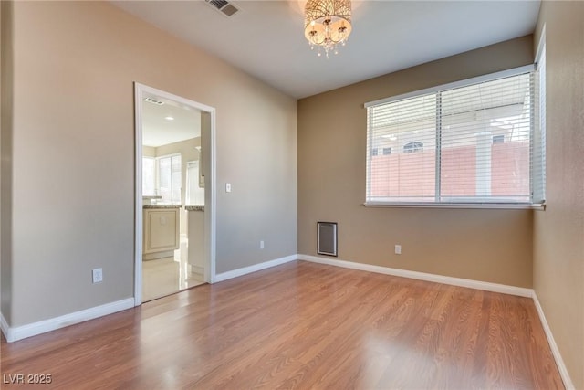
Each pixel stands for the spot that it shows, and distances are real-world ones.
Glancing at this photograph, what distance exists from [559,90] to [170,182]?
8.25m

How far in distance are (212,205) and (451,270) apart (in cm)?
303

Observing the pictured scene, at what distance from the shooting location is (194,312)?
8.22 feet

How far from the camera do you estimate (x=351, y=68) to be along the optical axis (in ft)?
12.0

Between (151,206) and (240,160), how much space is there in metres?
2.01

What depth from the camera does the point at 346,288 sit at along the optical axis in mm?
3205

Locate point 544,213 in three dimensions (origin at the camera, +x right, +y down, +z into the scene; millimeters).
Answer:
(2128, 154, 2309)

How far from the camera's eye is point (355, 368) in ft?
5.48

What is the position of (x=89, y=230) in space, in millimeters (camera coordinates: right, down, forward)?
(-1749, 308, 2369)

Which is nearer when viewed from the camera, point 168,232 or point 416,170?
point 416,170

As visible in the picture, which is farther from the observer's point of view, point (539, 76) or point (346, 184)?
point (346, 184)

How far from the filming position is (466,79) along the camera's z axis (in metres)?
3.22

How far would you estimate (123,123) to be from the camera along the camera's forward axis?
2.60 meters

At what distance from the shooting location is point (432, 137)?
351 centimetres

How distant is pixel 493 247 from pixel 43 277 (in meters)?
4.28

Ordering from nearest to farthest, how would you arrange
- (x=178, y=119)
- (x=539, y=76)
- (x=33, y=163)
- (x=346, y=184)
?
(x=33, y=163), (x=539, y=76), (x=346, y=184), (x=178, y=119)

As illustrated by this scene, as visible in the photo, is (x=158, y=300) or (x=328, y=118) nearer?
(x=158, y=300)

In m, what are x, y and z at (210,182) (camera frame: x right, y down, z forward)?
(-1.02, -0.16, 3.41)

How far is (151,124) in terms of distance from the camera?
591cm

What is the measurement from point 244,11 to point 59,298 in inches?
115

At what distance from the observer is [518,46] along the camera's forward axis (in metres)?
2.94

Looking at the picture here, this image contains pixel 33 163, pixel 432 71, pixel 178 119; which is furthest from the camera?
pixel 178 119

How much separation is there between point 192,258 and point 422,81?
393cm
